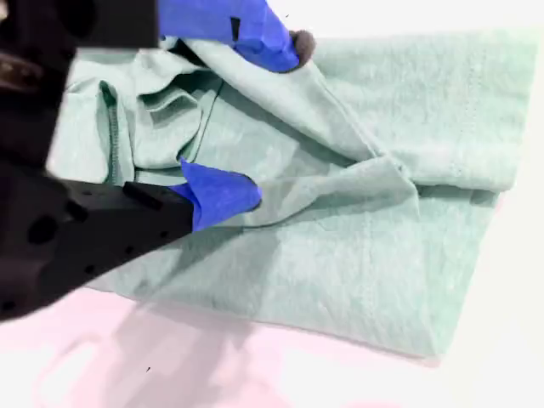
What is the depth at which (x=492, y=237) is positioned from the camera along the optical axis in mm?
134

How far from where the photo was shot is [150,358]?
0.550ft

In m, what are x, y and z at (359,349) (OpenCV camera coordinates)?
(0.025, 0.062, 0.136)

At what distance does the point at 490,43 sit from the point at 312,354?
0.144 meters

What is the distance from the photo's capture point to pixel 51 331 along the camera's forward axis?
0.636ft

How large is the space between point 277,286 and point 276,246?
0.017 metres

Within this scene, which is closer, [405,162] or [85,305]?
[405,162]

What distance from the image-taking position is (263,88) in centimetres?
16.1

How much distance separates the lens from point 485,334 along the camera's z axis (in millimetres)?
124

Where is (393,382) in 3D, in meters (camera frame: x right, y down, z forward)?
(0.036, 0.071, 0.129)

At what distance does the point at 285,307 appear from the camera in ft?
0.475

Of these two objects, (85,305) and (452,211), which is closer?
(452,211)

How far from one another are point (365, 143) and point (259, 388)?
112 millimetres

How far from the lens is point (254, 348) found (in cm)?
15.1

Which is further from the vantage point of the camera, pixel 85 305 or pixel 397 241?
pixel 85 305

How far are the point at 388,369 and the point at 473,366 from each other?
0.027m

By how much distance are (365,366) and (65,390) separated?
0.474ft

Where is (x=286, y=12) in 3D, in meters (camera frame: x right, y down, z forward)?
(-0.002, -0.114, 0.209)

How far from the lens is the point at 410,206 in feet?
0.438

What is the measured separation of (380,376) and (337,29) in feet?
0.575

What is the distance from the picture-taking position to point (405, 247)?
0.133 metres
